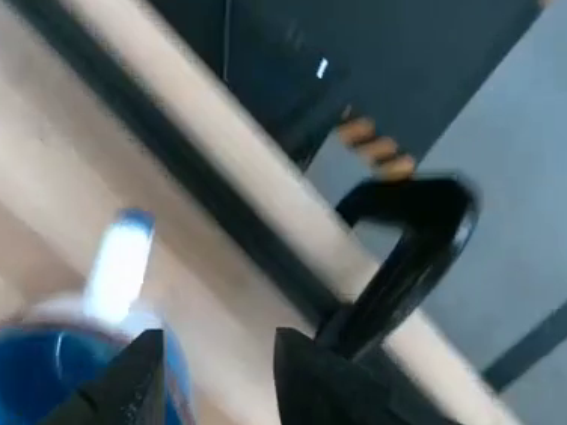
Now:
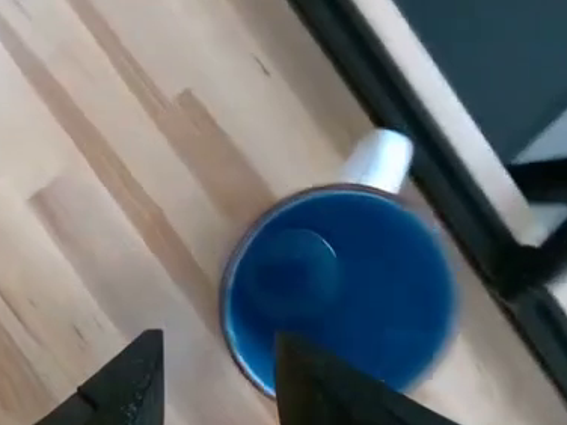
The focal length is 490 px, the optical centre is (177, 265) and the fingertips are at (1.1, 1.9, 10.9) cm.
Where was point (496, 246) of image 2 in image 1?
[316, 308]
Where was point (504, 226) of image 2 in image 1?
[327, 279]
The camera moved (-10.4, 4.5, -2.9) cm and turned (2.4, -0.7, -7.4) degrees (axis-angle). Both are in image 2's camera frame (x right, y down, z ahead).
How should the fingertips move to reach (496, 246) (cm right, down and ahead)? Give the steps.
Match in image 1: (316, 308)
Lens distortion: small
With the camera's turn undone = (316, 308) rotated by (-2.4, 0.7, 7.4) degrees = (315, 347)
Disparity in x = 315 − 496 = -181 px
Pixels from centre = 315 − 177 = 138 px
Depth = (focal length × move right − pixels from centre × move ahead) ÷ disparity = (490 × (-10.4) − 138 × (-2.9)) ÷ (-181) = (-5096 − (-400.2)) ÷ (-181) = -4695.8 ÷ (-181) = 25.9 cm
Right of the camera ≈ 17.0 cm
Down from the camera ≈ -1.0 cm
From the fingertips = (right, down, depth) − fingertips = (17.0, -1.0, 25.9) − (1.1, 1.9, 10.9) = (15.9, -2.9, 15.0) cm
Between the fingers? no
